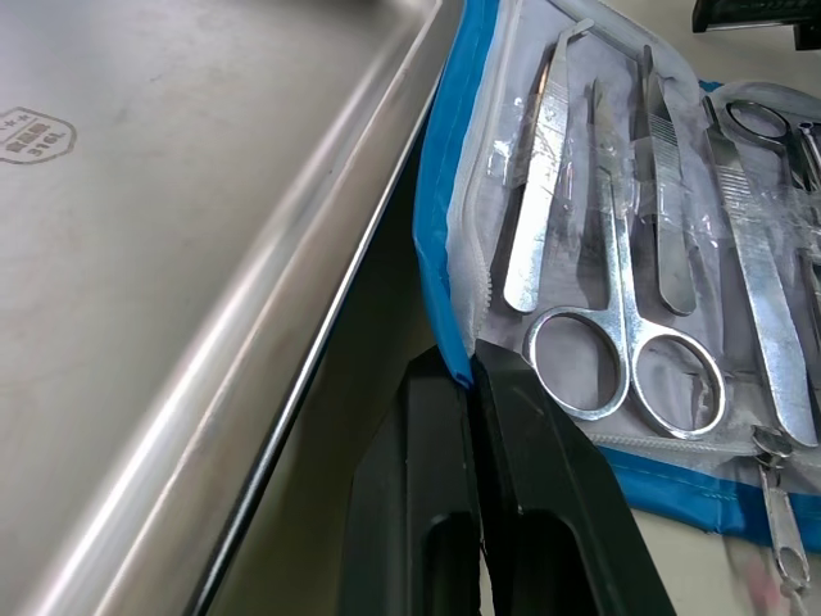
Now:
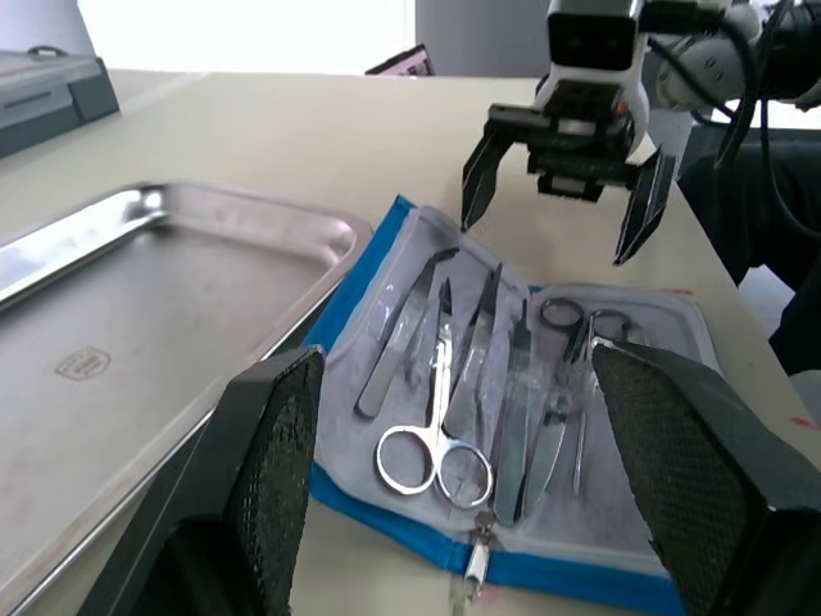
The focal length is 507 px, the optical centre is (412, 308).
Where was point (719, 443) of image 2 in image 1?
on the gripper
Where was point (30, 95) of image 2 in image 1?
out of view
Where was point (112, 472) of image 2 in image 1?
[12, 315]
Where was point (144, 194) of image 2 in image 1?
out of view
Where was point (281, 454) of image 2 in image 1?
on the gripper
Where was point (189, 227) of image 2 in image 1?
out of view
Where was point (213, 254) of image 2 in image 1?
out of view
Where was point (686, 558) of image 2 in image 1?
on the gripper
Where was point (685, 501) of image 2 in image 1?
on the gripper
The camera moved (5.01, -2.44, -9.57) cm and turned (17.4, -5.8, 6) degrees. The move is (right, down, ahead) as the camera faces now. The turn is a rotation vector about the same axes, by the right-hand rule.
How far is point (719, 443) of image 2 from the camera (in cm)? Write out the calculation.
Match in image 1: it moves with the camera, so can't triangulate
Depth by eye: about 6.1 cm
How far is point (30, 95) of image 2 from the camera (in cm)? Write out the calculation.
Match in image 1: out of view, so can't triangulate
Depth by eye: about 50.6 cm
